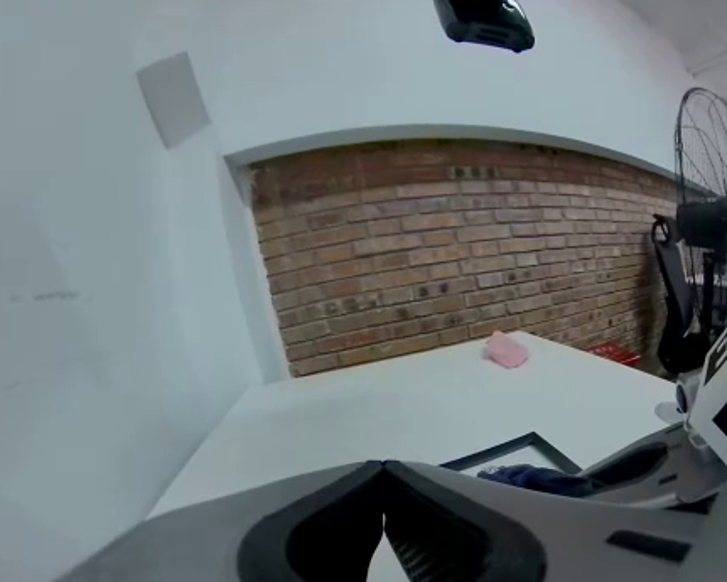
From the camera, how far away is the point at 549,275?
92.7 centimetres

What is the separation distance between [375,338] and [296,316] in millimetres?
281

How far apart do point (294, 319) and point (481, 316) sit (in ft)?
2.244

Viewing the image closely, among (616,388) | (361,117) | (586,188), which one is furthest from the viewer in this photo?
(586,188)

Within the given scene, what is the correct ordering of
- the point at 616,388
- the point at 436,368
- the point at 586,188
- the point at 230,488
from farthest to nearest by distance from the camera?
the point at 586,188 > the point at 436,368 > the point at 616,388 > the point at 230,488

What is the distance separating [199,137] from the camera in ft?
2.019

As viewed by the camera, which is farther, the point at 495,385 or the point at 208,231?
the point at 208,231

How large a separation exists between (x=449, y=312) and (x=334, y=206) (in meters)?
0.546

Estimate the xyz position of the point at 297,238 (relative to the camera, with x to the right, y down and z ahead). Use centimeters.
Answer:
(-21.8, -17.6, 84.6)

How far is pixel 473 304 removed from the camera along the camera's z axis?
898 millimetres

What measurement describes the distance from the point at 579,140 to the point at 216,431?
151.1 cm

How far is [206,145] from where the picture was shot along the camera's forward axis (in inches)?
24.41

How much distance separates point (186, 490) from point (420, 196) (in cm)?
98.2

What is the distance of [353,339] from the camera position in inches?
33.88

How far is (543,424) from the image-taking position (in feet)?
0.838

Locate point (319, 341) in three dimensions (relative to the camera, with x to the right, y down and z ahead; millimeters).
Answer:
(-152, 171, 851)

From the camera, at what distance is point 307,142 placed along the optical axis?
0.740 metres

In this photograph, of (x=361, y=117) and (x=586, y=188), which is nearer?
(x=361, y=117)

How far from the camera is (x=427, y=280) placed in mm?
883

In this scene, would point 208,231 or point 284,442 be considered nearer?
point 284,442

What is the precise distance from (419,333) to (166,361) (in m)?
0.754

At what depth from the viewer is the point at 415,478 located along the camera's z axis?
76mm

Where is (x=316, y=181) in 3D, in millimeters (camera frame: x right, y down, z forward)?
(-160, -373, 851)
